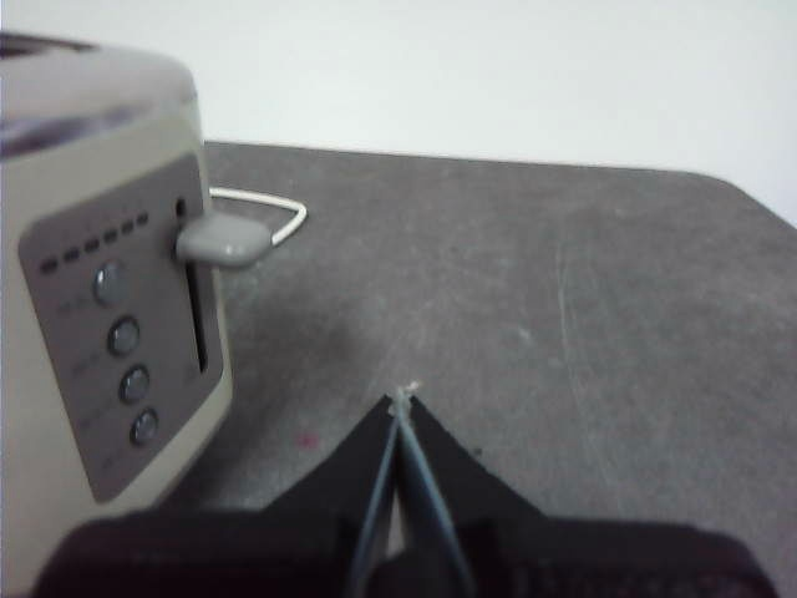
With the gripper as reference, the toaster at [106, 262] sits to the left.
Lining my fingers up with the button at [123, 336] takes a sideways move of 3.7 inches left.
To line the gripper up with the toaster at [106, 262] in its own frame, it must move 0.8 inches up.
